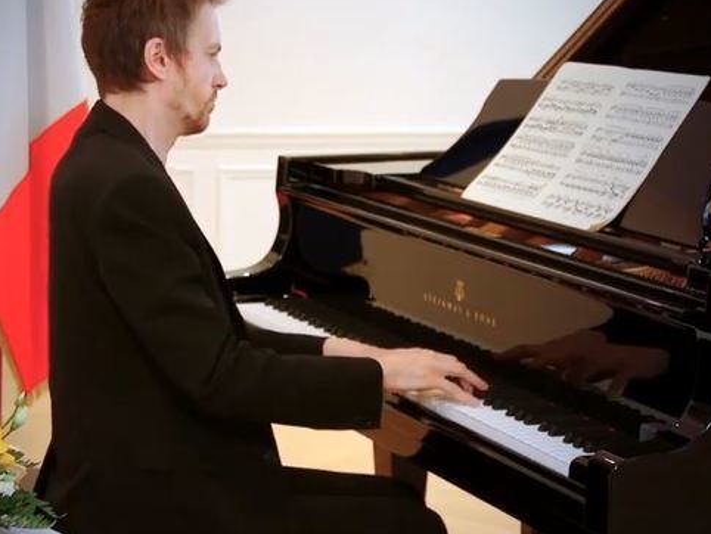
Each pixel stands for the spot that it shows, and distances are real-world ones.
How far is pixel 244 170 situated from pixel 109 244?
3862mm

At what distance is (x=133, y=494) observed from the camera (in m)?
2.06

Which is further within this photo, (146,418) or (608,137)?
(608,137)

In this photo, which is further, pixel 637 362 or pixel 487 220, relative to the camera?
pixel 487 220

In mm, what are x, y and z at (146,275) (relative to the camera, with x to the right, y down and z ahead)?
(-299, 12, 1952)

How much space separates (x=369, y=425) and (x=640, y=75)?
917 millimetres

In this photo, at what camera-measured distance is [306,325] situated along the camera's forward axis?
2877 mm

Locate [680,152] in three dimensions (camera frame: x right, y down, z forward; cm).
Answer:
(57, -20, 238)

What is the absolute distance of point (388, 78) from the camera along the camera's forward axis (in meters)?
5.93

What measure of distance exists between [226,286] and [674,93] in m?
0.90

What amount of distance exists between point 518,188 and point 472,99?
3.45m

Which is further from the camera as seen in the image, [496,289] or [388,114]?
[388,114]

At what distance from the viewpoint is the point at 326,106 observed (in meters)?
5.88

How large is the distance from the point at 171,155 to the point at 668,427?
154 inches

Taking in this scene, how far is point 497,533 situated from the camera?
389 cm

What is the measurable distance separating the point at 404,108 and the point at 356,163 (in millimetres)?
2694

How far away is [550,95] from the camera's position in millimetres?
2734

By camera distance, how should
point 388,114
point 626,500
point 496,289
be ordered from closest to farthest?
point 626,500, point 496,289, point 388,114

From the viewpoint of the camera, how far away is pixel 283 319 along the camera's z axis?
9.56 ft

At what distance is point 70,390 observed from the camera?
206 centimetres

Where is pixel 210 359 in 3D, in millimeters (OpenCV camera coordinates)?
(-210, 133, 1968)

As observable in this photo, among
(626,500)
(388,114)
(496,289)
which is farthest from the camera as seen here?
(388,114)

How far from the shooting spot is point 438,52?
5966 millimetres
